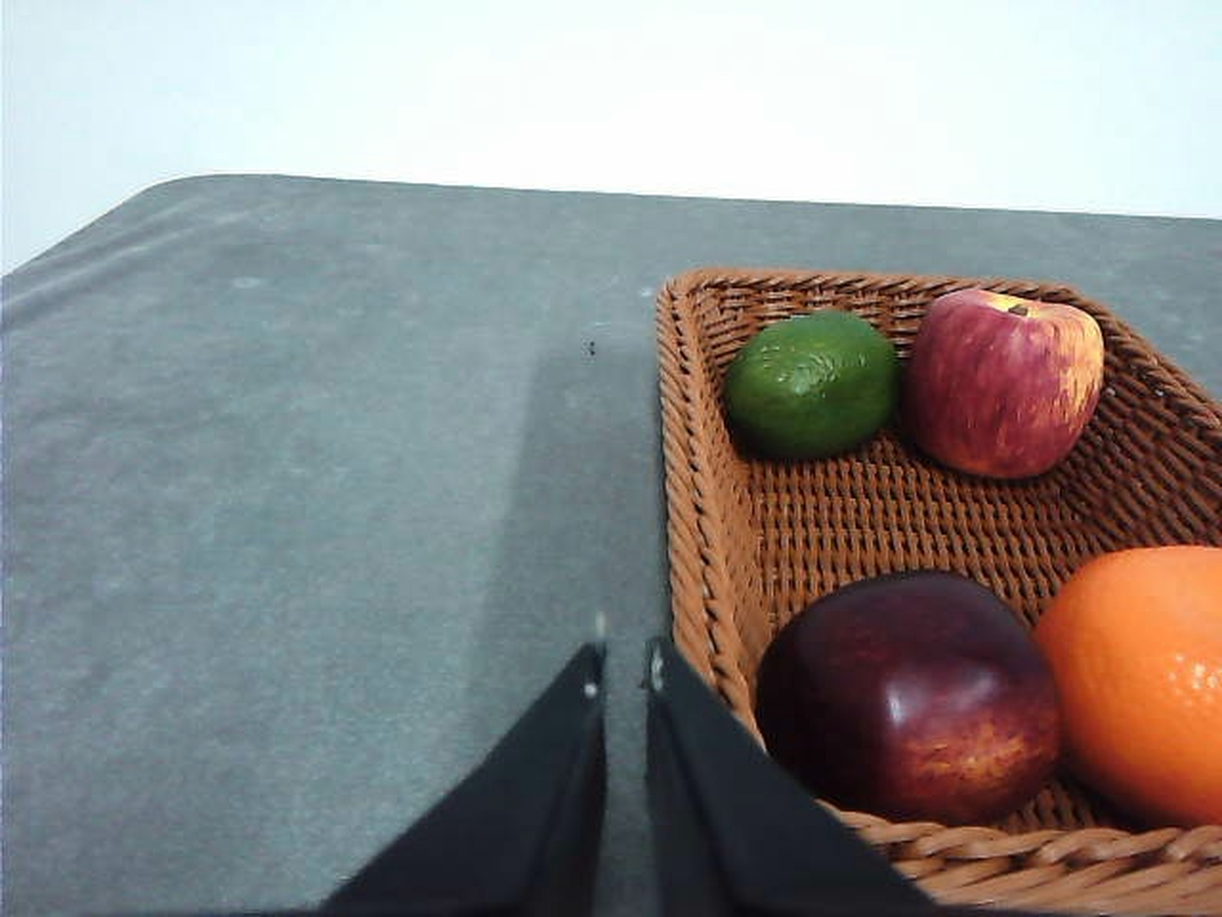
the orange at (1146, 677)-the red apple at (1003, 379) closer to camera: orange
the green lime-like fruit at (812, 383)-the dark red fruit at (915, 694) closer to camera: dark red fruit
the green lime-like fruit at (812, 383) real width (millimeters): 72
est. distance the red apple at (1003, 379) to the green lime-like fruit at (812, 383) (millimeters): 68
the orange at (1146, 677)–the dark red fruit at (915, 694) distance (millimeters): 59
